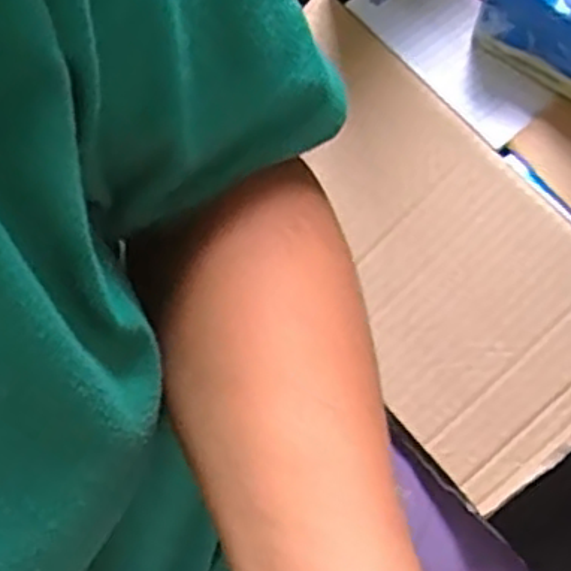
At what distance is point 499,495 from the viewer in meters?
0.431

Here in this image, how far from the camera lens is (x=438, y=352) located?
0.463 m

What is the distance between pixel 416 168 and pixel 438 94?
0.177 ft

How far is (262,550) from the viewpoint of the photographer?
0.242 m

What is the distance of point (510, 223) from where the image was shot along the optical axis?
46.2cm

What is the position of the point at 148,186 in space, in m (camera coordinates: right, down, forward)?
(-0.040, -0.029, 0.263)

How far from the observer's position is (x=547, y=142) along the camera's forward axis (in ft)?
1.564

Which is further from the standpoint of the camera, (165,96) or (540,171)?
(540,171)

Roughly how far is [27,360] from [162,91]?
0.275 feet

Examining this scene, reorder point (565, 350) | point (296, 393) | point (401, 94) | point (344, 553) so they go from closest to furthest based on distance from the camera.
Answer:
point (344, 553), point (296, 393), point (565, 350), point (401, 94)

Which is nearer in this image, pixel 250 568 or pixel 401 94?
pixel 250 568

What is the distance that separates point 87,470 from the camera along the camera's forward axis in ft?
0.780

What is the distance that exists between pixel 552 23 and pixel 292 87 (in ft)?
0.769

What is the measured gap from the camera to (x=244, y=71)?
0.865 ft

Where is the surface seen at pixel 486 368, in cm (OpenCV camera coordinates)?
(10.9, 4.5, 44.9)

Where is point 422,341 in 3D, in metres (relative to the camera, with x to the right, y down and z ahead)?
(0.076, 0.031, 0.468)

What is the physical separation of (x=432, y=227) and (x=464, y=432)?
11.5 centimetres

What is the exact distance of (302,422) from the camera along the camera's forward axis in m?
0.254

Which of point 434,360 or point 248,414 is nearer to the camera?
point 248,414

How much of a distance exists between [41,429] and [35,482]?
15mm

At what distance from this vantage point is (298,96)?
0.279 meters

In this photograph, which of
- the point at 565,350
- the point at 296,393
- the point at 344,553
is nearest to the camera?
the point at 344,553

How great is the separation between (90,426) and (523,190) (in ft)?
1.019
